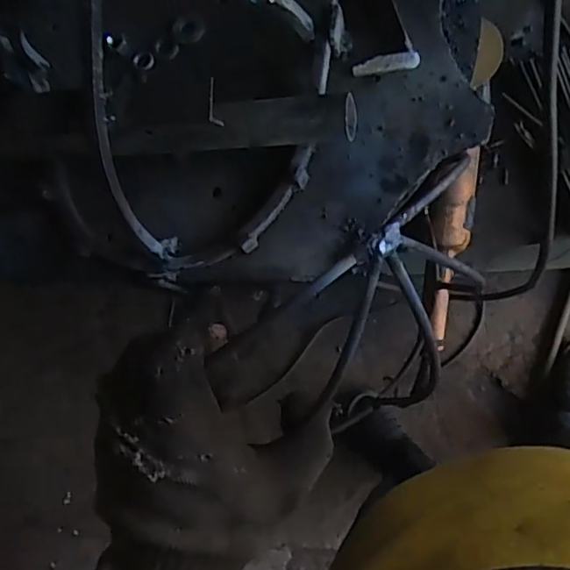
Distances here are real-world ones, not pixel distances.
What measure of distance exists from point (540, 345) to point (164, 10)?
0.983 meters

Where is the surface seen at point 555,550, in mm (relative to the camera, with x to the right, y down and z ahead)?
(107, 105, 222)

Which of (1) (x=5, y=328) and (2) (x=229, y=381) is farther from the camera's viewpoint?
(1) (x=5, y=328)

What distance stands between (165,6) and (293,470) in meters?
0.384

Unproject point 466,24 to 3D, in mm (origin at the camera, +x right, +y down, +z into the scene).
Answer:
(136, -195, 423)

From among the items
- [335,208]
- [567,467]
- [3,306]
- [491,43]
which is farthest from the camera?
[3,306]

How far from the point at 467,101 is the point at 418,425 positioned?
91.4 centimetres

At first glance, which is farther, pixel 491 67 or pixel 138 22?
pixel 491 67

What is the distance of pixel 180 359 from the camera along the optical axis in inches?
9.50

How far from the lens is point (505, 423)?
1.119 meters

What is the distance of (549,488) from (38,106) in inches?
17.74

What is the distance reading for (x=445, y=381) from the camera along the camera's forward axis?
118.9 cm

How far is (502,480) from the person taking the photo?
27.4cm

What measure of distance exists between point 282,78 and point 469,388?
907 mm

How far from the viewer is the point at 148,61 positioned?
0.465m

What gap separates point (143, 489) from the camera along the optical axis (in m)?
0.256

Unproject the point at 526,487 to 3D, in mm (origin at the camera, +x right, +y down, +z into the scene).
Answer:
(113, 94, 263)

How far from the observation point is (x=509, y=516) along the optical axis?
243 millimetres

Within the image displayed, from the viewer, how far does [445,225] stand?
2.103 feet

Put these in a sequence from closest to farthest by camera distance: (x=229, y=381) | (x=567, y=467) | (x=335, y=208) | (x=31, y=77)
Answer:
(x=567, y=467) → (x=335, y=208) → (x=31, y=77) → (x=229, y=381)

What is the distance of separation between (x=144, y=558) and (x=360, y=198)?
26.4cm

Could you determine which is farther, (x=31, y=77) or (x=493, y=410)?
(x=493, y=410)

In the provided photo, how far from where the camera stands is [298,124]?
38.5 cm
